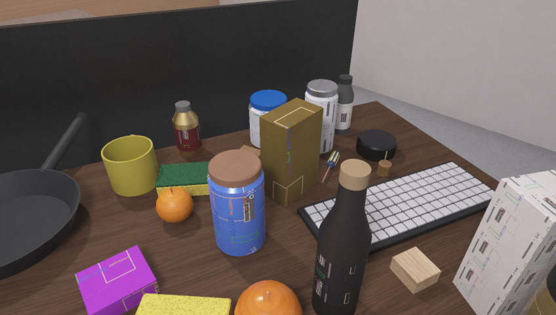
Between the bottle @ <343, 244> and the box @ <290, 149>, how much farther out is the latter? A rough figure will do. -> The box @ <290, 149> is farther by 20 centimeters.
Roughly how far is the box @ <290, 149> from the cylinder @ <384, 168> in the actual scene? A rough figure will do. -> Straight line: 23 centimeters.
Which of the surface at <511, 229> or the cylinder @ <384, 168> is the shorter distance from the camera? -> It's the surface at <511, 229>.
Who's farther from the camera here, the surface at <459, 199> or the surface at <332, 277>? -> The farther one is the surface at <459, 199>.
Estimate the distance from the camera to the surface at <282, 96>. A rough figure will do. -> Estimated at 75 centimeters.
